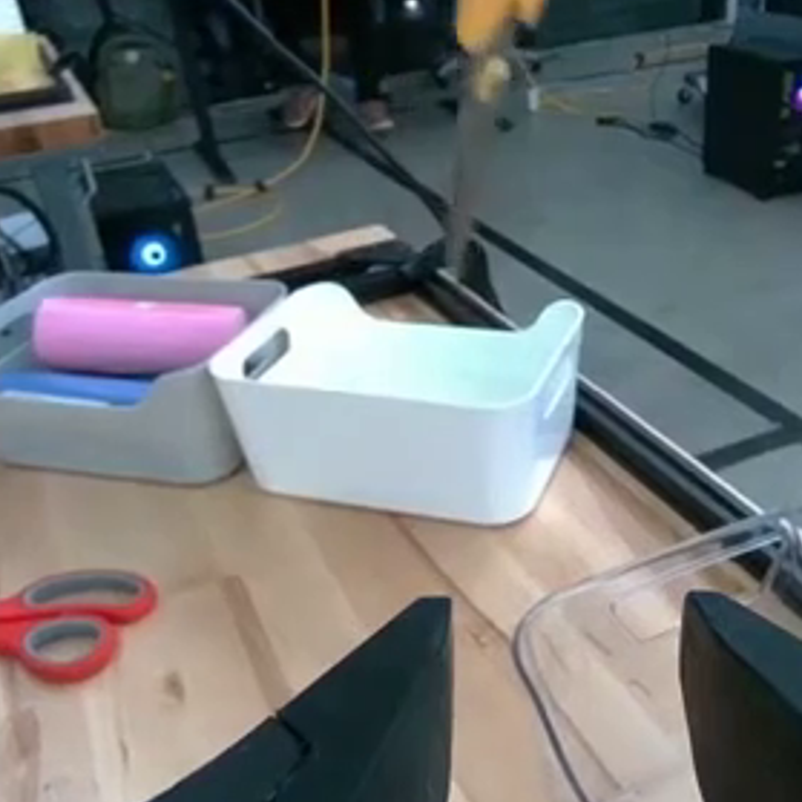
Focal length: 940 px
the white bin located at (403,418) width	0.20m
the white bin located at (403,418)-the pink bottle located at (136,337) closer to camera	the white bin
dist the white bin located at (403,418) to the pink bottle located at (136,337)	0.23m
